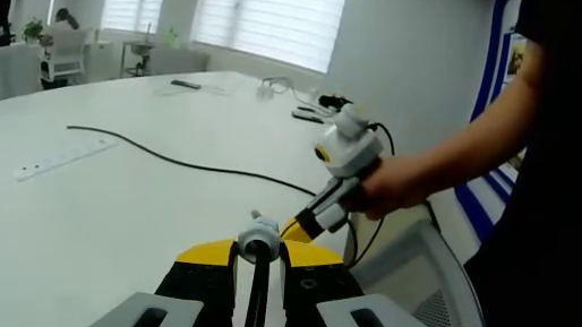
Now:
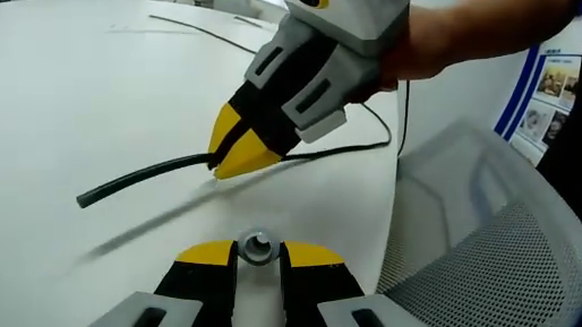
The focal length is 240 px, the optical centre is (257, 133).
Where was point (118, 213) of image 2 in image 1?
out of view
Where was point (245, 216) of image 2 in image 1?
out of view
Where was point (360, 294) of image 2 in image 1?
on the gripper
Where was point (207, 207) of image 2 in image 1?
out of view
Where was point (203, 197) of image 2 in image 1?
out of view
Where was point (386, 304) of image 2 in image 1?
on the gripper
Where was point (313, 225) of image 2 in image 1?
out of view
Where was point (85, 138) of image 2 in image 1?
out of view
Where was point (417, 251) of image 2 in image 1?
out of view
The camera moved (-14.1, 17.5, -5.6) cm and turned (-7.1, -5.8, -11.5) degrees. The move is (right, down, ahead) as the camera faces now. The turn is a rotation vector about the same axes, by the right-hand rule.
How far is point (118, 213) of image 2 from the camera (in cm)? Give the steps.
Match in image 1: out of view, so can't triangulate
Depth by eye ~ 12.9 cm
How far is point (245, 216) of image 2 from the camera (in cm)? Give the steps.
Match in image 1: out of view, so can't triangulate
Depth by eye ~ 17.1 cm
